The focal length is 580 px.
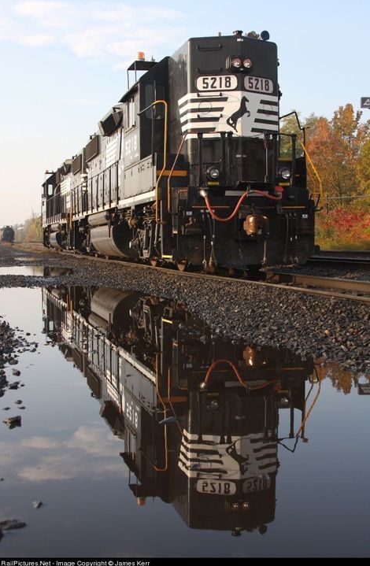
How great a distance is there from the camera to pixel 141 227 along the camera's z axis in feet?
44.0

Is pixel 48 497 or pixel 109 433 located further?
pixel 109 433

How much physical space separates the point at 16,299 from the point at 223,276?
396 cm

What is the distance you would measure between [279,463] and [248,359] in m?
2.14

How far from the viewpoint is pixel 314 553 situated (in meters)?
1.98

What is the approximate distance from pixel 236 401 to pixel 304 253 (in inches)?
267

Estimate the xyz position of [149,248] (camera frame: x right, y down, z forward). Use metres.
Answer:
(-0.77, -0.74, 12.38)

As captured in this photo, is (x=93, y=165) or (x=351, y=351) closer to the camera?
(x=351, y=351)

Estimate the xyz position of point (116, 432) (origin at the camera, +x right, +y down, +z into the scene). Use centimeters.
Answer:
(-39, 84, 325)

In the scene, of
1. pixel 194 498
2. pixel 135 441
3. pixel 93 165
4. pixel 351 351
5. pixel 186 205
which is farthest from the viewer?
pixel 93 165

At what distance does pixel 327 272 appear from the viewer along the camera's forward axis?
12.3 metres

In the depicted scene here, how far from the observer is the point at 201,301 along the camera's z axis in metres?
8.28

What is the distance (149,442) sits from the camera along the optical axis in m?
3.05

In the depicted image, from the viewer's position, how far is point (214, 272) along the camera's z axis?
484 inches

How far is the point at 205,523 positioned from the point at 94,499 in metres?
0.48

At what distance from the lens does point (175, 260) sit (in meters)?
11.3

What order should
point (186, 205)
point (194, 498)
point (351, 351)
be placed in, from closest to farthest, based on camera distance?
point (194, 498) < point (351, 351) < point (186, 205)

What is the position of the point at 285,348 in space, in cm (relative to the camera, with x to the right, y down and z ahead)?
(93, 60, 534)

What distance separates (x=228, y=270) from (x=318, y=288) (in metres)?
3.14

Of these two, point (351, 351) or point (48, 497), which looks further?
point (351, 351)

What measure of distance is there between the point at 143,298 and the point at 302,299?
8.71 feet

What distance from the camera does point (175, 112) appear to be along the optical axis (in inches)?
452

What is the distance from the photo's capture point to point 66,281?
1256 cm
